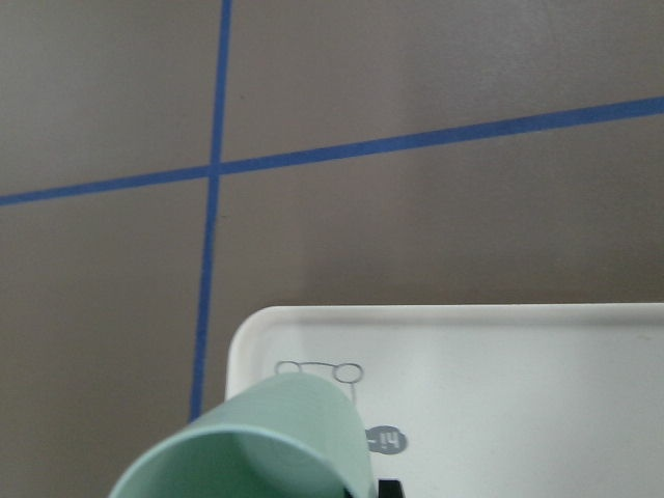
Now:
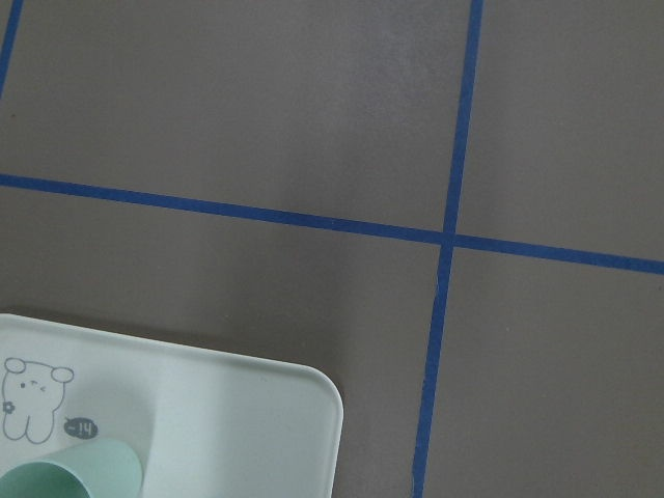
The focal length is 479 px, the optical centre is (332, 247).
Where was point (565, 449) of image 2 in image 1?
out of view
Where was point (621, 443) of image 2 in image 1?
out of view
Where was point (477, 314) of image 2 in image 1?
out of view
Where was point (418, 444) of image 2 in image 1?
out of view
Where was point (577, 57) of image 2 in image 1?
out of view
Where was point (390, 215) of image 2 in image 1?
out of view
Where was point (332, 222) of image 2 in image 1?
out of view
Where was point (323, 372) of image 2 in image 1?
out of view
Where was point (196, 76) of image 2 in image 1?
out of view
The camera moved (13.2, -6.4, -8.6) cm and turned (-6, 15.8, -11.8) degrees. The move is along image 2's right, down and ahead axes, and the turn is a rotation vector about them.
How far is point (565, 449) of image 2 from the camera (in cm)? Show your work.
In image 1: out of view, so can't triangulate
Depth by eye ≈ 36.1 cm
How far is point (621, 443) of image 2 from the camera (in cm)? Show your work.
In image 1: out of view, so can't triangulate
Depth by eye ≈ 35.8 cm
